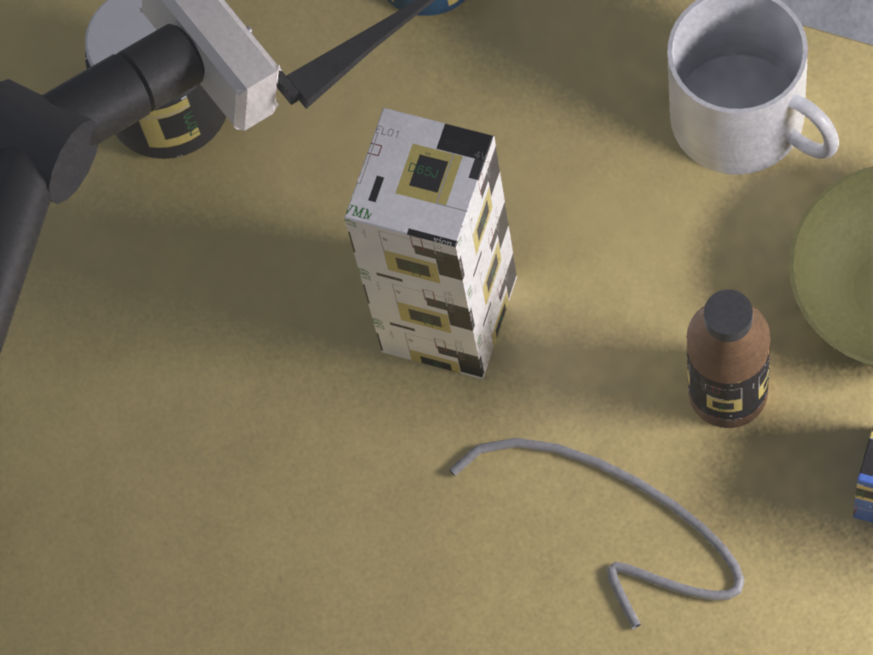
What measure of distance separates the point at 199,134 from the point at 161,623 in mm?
339

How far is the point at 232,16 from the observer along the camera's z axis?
1.865 m

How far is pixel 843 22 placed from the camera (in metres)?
2.895

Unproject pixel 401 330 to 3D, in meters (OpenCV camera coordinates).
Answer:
(-0.023, 0.002, 2.037)

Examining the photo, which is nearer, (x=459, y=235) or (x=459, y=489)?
(x=459, y=235)

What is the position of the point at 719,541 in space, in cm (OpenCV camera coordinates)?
(18.2, 13.7, 201.6)

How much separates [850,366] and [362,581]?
1.146 ft

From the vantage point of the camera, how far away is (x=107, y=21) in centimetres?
208.1

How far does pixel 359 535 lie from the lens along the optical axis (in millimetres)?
2044

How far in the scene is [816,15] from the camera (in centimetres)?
290.0

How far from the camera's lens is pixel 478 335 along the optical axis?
2.018m

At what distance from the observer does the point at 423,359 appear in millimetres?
2076

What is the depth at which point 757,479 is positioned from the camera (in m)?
2.035

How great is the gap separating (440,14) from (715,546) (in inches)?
17.00

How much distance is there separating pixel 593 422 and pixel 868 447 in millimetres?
195

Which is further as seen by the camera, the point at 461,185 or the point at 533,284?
the point at 533,284
